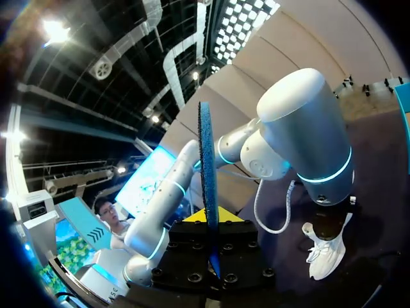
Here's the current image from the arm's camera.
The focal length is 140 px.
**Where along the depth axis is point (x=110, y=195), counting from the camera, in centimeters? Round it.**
About 525 centimeters.

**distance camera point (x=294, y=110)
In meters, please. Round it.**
About 0.10 meters from the camera.

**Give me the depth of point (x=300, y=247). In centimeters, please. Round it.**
The camera is 36 centimeters from point (x=300, y=247).

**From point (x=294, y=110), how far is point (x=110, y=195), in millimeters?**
Approximately 7661 millimeters.

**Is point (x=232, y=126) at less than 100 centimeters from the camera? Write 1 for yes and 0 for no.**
0

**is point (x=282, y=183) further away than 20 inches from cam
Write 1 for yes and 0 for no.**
1

